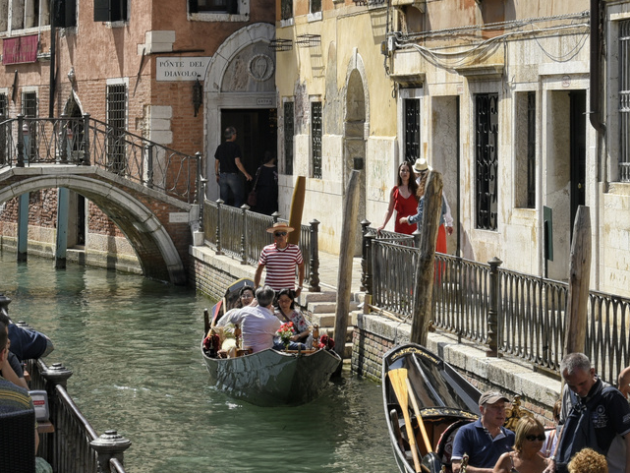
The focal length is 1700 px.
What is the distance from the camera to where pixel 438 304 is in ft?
57.8

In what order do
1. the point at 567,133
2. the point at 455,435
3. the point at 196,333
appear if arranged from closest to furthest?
1. the point at 455,435
2. the point at 567,133
3. the point at 196,333

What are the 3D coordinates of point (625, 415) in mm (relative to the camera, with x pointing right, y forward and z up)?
(1842, 10245, -1060)

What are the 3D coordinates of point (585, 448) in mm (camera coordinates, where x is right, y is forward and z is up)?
(1536, 9816, -1206)

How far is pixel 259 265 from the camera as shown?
20.1m

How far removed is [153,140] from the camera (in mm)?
30751

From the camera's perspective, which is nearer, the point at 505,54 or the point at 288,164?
the point at 505,54

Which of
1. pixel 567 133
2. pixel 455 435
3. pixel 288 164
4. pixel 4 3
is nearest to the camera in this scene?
pixel 455 435

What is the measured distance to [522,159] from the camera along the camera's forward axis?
19.8m

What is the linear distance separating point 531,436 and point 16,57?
27405 mm

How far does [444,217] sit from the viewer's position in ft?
65.7

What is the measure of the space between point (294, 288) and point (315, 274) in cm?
210

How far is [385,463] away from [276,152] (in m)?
15.5

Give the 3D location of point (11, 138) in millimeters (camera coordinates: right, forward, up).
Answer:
(-5631, 31311, 1819)

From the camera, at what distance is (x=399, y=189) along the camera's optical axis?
66.5 ft

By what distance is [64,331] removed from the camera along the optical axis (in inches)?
964

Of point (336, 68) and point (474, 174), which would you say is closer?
point (474, 174)

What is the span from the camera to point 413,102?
77.7 feet

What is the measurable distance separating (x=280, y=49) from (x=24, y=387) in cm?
2352

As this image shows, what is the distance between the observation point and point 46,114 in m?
34.9

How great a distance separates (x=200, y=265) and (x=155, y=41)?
14.9 feet

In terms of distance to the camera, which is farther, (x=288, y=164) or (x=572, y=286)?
(x=288, y=164)

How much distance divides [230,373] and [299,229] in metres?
4.51
